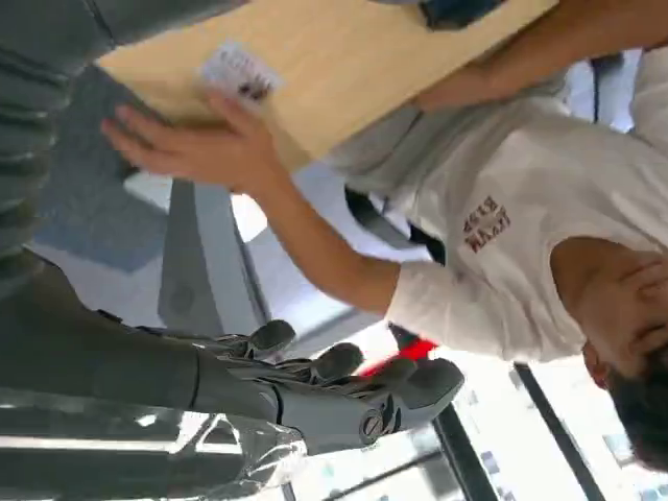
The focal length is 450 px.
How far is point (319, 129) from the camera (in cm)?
59.0
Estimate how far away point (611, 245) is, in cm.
62.4
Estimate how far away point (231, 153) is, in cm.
52.4
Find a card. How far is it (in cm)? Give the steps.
Pixel: (236, 73)
Edges: (227, 93), (255, 57)
Size in pixels = sqrt((255 - 227)^2 + (93 - 57)^2) = 46 px
Physical size: about 5.0 cm
Depth = focal length * physical size / size in pixels = 450 * 5.0 / 46 = 48.9 cm
